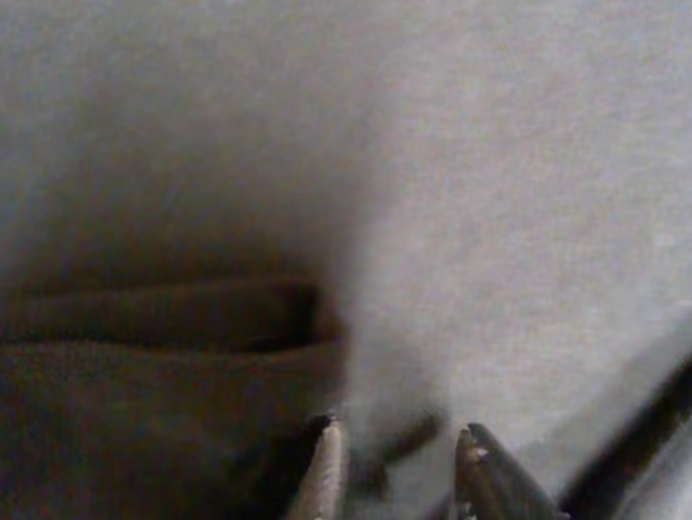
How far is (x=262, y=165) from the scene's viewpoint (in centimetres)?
9.3

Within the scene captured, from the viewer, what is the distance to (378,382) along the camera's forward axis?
0.101 meters

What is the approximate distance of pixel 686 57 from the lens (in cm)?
11.2

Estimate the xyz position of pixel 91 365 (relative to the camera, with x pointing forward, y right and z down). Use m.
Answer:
(0.085, -0.040, 0.017)

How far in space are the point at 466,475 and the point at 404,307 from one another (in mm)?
34

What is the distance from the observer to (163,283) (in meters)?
0.091

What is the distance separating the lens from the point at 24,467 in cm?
8.5

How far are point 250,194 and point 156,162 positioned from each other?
0.016 meters

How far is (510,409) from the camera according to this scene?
0.108 m

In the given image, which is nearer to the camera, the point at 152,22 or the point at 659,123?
the point at 152,22

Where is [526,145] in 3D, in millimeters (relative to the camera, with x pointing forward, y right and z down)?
(104, 38, -24)

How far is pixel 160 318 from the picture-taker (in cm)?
8.8

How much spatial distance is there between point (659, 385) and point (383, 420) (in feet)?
0.233

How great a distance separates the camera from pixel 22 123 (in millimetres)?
85

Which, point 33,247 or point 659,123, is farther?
point 659,123

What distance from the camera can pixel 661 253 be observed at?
0.114 m

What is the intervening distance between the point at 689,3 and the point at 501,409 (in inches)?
4.09

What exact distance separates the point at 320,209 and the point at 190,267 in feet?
0.082

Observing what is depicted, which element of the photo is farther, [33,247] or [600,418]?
[600,418]

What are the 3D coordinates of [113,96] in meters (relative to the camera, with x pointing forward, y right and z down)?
(0.087, -0.038, -0.027)

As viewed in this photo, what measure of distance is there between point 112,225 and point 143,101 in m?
0.021
